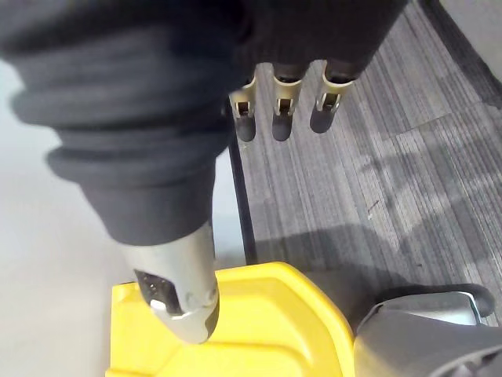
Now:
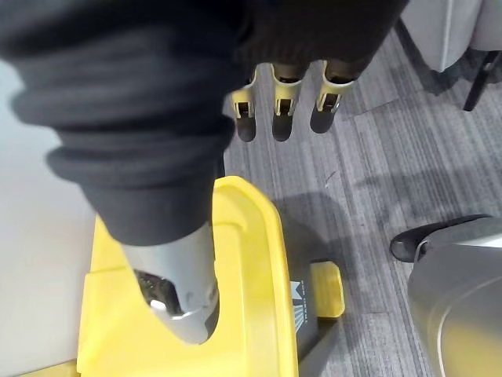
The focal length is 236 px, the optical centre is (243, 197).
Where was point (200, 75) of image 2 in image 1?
on the gripper
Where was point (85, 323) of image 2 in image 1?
out of view
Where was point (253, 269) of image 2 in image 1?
out of view
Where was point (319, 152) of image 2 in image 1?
[357, 177]
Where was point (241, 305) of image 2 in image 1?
out of view
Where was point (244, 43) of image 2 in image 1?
on the gripper
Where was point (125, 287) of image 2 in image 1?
out of view
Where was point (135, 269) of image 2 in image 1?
on the gripper
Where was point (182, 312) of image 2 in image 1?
on the gripper
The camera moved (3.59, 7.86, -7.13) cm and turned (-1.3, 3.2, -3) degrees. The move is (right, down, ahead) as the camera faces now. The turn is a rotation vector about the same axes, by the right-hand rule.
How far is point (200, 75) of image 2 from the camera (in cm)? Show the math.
Match in image 1: it moves with the camera, so can't triangulate
Estimated depth ≈ 4.6 cm
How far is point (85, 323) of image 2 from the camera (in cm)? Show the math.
Match in image 1: out of view, so can't triangulate
Estimated depth ≈ 32.2 cm
